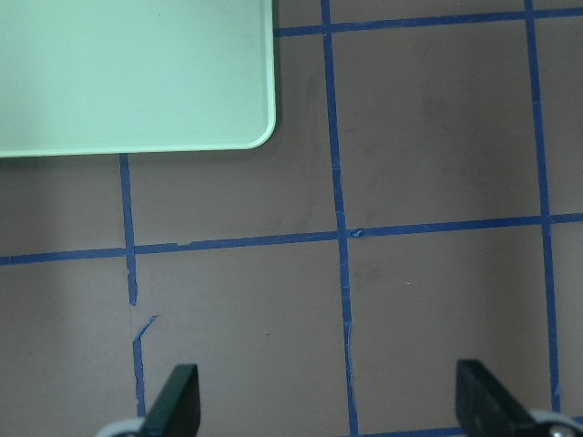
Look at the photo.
Compute the depth of the spot at (480, 158) in camera coordinates. Report lengths in m.
I'd say 0.491 metres.
What's the depth of the spot at (8, 310) in this frame? Report lengths in m.
Close to 0.485 metres.
For this image, determine the depth of the spot at (58, 13). Report lengths in m.
I'd say 0.478 metres.
